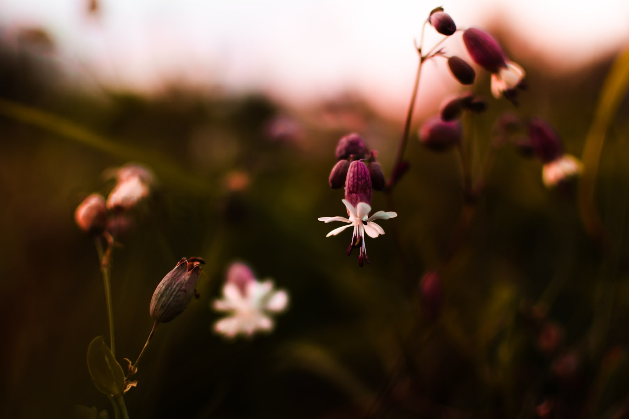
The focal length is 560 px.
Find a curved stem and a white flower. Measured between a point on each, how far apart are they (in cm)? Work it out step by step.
Curved stem: pixel (107, 283), depth ≈ 12.2 cm
White flower: pixel (359, 226), depth ≈ 13.3 cm
Difference in the image plane ≈ 5.7 cm
Depth difference = 13.3 - 12.2 = 1.1 cm
Distance = sqrt(difference in the image plane^2 + depth difference^2) = sqrt(5.7^2 + 1.1^2) = 5.8 cm
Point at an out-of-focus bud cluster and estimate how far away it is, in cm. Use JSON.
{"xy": [115, 201], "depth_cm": 14.9}
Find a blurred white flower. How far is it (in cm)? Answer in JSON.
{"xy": [247, 303], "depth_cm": 16.2}
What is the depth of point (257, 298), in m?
0.162
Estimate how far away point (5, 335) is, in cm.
17.8
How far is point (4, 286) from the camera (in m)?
0.191
